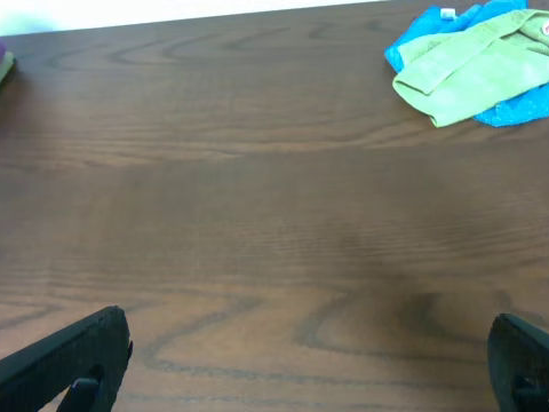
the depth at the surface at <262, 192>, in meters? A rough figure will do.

Close to 0.41 m.

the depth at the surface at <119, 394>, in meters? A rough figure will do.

Close to 0.31 m.

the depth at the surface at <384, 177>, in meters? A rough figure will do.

Close to 0.39 m.

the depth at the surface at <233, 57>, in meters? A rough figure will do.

Close to 0.58 m.

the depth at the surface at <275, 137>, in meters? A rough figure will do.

Close to 0.46 m.

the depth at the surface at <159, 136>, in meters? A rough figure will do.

Close to 0.49 m.

